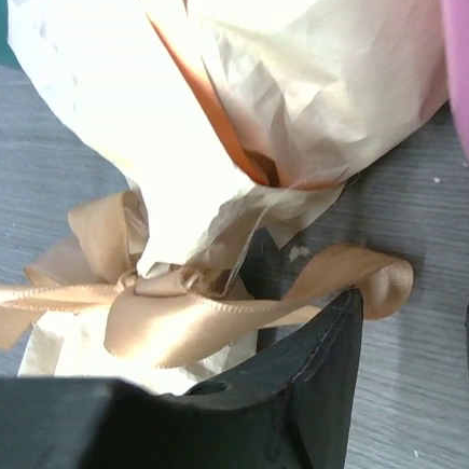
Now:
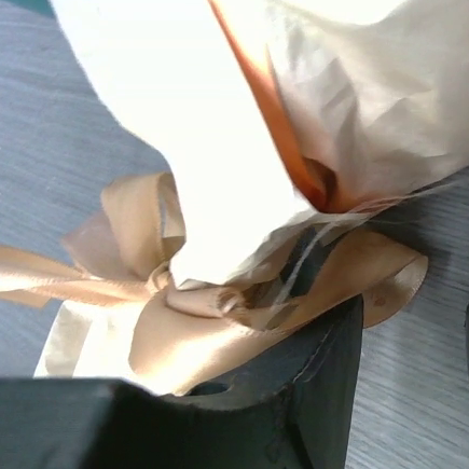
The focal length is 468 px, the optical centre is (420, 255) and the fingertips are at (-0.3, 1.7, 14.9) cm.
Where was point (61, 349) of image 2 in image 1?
[38, 366]
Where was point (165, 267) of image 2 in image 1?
[132, 272]
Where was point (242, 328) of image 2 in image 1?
[209, 303]
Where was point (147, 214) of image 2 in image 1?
[113, 226]
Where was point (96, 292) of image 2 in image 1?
[66, 301]
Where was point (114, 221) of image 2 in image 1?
[82, 237]
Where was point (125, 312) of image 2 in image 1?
[97, 315]
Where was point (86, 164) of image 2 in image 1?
[47, 206]
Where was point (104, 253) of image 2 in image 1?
[72, 268]
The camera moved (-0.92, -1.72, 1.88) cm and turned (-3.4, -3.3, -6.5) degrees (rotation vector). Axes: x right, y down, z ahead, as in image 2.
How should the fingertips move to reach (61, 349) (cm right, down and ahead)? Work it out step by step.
Match in image 1: (38, 366)
Lens distortion: small
Without the rotation = (38, 366) rotated by (3.4, 3.3, 6.5) degrees = (76, 293)
Disparity in y = 293 − 349 = -56 px
Pixels from centre = 293 − 255 = 38 px
Depth = (focal length × move down − pixels from centre × move ahead) / disparity = (468 × (-1.72) − 38 × 1.88) / (-56) = (-804.96 − 71.44) / (-56) = -876.4 / (-56) = 15.7 cm
Right of the camera ≈ -12.2 cm
Down from the camera ≈ 3.2 cm
Offset = (right, down, depth) − fingertips = (-12.2, 3.2, 15.7) − (-0.3, 1.7, 14.9) = (-11.9, 1.5, 0.8) cm
If I closed now, would that point be between the fingertips? no
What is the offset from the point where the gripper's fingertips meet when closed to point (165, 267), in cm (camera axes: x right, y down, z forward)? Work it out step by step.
Match in image 1: (132, 272)
Lens distortion: small
Without the rotation = (132, 272) rotated by (3.4, 3.3, 6.5) degrees = (169, 214)
Disparity in y = 214 − 267 = -53 px
Pixels from centre = 214 − 255 = -41 px
Depth = (focal length × move down − pixels from centre × move ahead) / disparity = (468 × (-1.72) − (-41) × 1.88) / (-53) = (-804.96 − (-77.08)) / (-53) = -727.88 / (-53) = 13.7 cm
Right of the camera = (x − centre x) × depth / focal length = (165 − 420) × 13.7 / 468 = -7.5 cm
Down from the camera = (y − centre y) × depth / focal length = (267 − 255) × 13.7 / 468 = 0.4 cm
Offset = (right, down, depth) − fingertips = (-7.5, 0.4, 13.7) − (-0.3, 1.7, 14.9) = (-7.2, -1.3, -1.2) cm
If I closed now, would that point be between the fingertips? no
